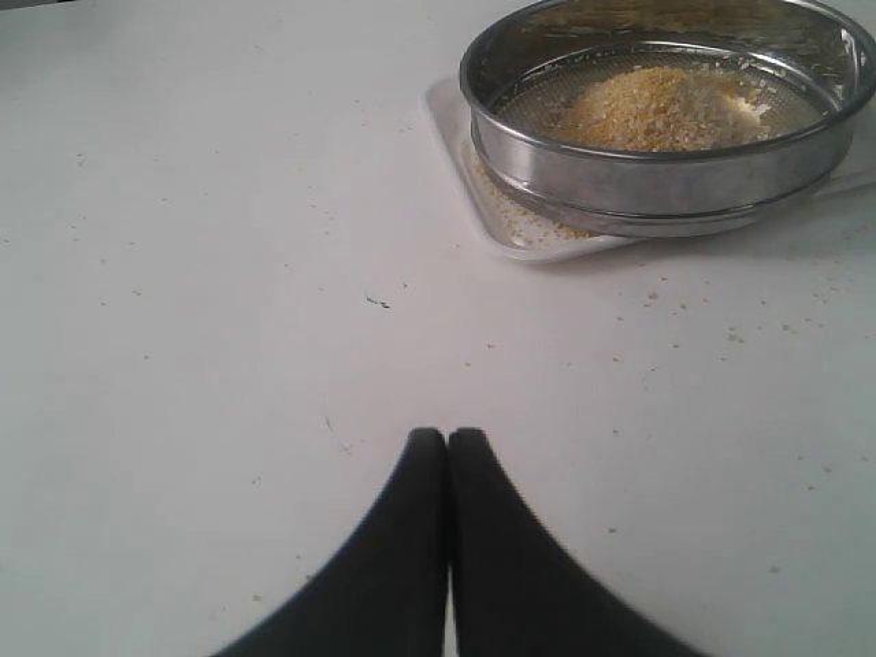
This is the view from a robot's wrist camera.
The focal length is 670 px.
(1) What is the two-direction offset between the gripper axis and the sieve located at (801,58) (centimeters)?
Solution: Right by 20.8 centimeters, then up by 6.4 centimeters.
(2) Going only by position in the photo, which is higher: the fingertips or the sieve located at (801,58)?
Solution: The sieve located at (801,58).
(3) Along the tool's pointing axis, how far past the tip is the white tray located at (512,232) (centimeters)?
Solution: ~24.0 centimeters.
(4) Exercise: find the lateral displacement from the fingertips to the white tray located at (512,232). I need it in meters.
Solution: Right by 0.038 meters.
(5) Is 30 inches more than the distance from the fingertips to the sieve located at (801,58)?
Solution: Yes.
